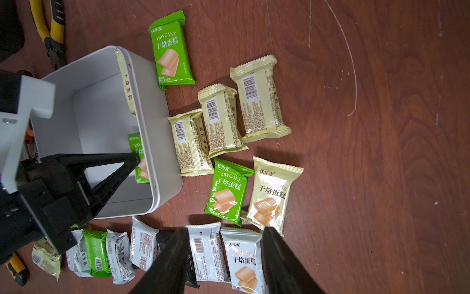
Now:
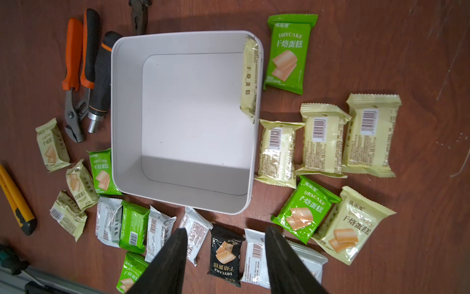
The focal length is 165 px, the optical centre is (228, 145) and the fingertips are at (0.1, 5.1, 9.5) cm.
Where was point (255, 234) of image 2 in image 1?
[195, 229]
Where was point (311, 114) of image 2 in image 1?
[204, 99]
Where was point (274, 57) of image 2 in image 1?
[159, 59]
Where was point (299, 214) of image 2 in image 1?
[223, 198]
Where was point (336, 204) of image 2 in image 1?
[251, 177]
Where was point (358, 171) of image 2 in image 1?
[258, 138]
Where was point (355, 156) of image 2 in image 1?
[249, 125]
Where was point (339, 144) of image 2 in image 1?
[231, 118]
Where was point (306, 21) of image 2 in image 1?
[175, 19]
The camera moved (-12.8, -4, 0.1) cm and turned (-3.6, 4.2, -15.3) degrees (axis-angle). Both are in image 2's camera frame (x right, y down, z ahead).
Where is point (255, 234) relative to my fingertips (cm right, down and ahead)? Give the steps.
Same point in image 1: (195, 229)
Lens distortion: small
With the camera's turn undone = (195, 229) rotated by (3.6, -4.2, 15.3) degrees = (164, 205)
Parallax in x = 164 - 255 = -91 px
Pixels from centre = 164 - 228 = -64 px
Depth = (focal length * move right - pixels from centre * move ahead) / parallax = (165 * (-12.8) - (-64) * 0.1) / (-91) = (-2112 - (-6.4)) / (-91) = -2105.6 / (-91) = 23.1 cm
Right of the camera ≈ 3.8 cm
Down from the camera ≈ 11.7 cm
Offset = (right, down, depth) - fingertips = (3.8, 11.7, 23.1) - (0.1, 5.1, 9.5) = (3.7, 6.6, 13.6) cm
Between the fingers? no
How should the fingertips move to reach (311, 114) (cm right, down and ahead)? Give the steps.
Same point in image 1: (204, 99)
Lens distortion: small
With the camera's turn undone = (204, 99) rotated by (3.6, -4.2, 15.3) degrees = (206, 81)
Parallax in x = 206 - 311 = -105 px
Pixels from centre = 206 - 228 = -22 px
Depth = (focal length * move right - pixels from centre * move ahead) / parallax = (165 * (-12.8) - (-22) * 0.1) / (-105) = (-2112 - (-2.2)) / (-105) = -2109.8 / (-105) = 20.1 cm
Right of the camera ≈ 10.1 cm
Down from the camera ≈ -3.5 cm
Offset = (right, down, depth) - fingertips = (10.1, -3.5, 20.1) - (0.1, 5.1, 9.5) = (10.0, -8.6, 10.6) cm
Between the fingers? no
